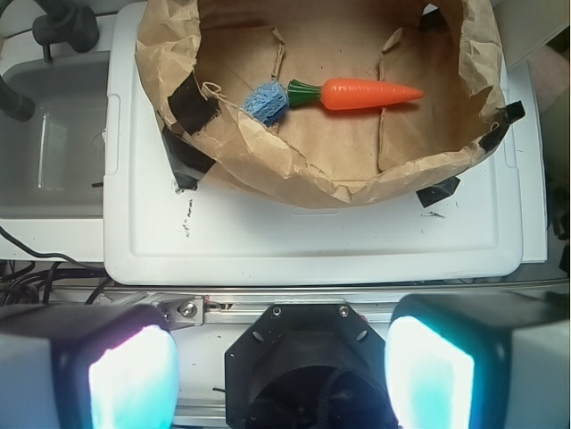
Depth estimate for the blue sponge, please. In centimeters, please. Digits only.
25.2
